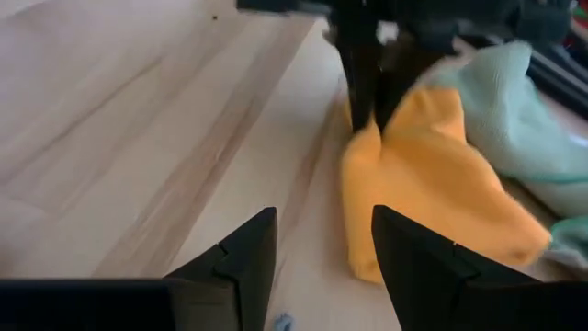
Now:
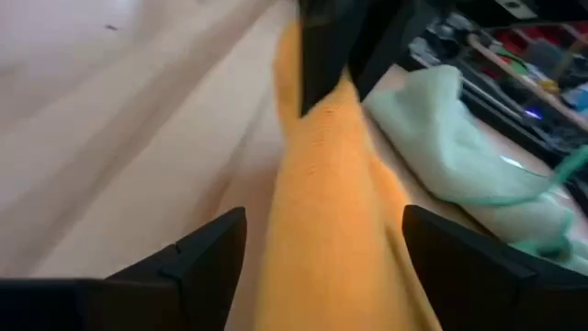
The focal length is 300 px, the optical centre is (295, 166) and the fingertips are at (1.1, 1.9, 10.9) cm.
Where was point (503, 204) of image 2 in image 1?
[565, 181]
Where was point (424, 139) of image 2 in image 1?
[488, 116]
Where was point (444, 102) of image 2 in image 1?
[511, 79]
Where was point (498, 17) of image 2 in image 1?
out of view
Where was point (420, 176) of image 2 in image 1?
[484, 152]
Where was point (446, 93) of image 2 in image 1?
[514, 70]
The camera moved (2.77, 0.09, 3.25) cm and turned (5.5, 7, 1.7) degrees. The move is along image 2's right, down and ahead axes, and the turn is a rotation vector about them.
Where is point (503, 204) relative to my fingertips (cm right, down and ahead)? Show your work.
In image 1: (565, 181)
Lens distortion: small
Without the rotation = (565, 181) rotated by (-5.5, -7, -1.7) degrees = (507, 201)
Shift in x = 507 − 503 = 4 px, too small to triangulate
Depth ≈ 23.5 cm
Right of the camera ≈ 16.5 cm
Down from the camera ≈ 3.0 cm
From the fingertips = (right, down, depth) − fingertips = (16.5, 3.0, 23.5) − (1.1, 1.9, 10.9) = (15.4, 1.1, 12.6) cm
Between the fingers? no
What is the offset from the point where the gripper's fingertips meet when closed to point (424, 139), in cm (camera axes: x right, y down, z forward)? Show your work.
In image 1: (488, 116)
Lens distortion: small, but there's too little parallax to triangulate reliably
Depth ≈ 25.2 cm
Right of the camera = (x − centre x) × depth ÷ focal length = (424 − 295) × 25.2 ÷ 300 = 10.8 cm
Down from the camera = (y − centre y) × depth ÷ focal length = (139 − 166) × 25.2 ÷ 300 = -2.3 cm
From the fingertips = (right, down, depth) − fingertips = (10.8, -2.3, 25.2) − (1.1, 1.9, 10.9) = (9.7, -4.2, 14.3) cm
Between the fingers? no
